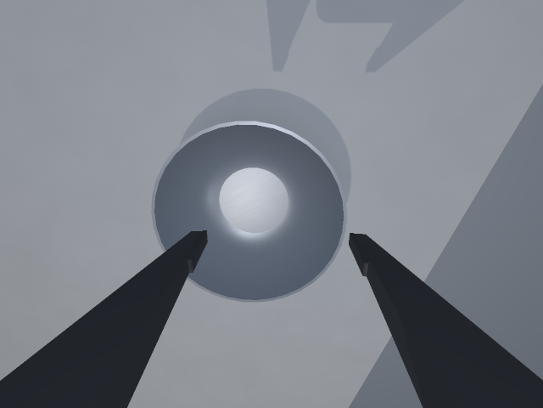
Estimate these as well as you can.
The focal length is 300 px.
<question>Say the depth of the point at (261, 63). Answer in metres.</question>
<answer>roughly 0.288 metres</answer>
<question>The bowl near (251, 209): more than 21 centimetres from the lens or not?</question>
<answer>yes</answer>
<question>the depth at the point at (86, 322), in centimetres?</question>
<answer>roughly 8.0 centimetres</answer>
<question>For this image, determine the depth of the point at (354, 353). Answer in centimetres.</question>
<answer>roughly 40.7 centimetres</answer>
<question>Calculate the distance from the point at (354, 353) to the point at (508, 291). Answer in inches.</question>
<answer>roughly 52.3 inches</answer>
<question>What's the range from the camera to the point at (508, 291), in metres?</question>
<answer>roughly 1.333 metres</answer>
